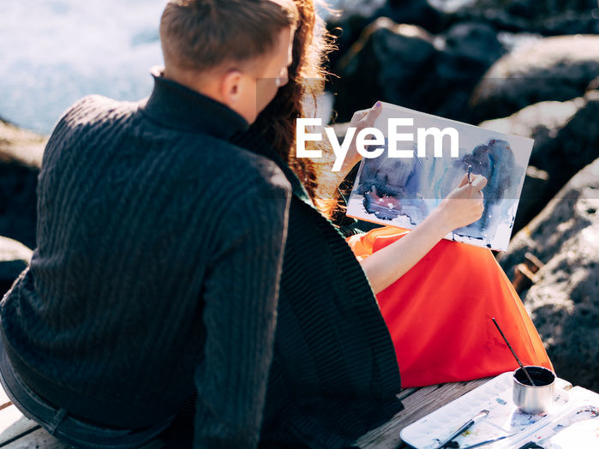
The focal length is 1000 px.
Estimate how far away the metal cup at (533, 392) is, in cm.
264.8
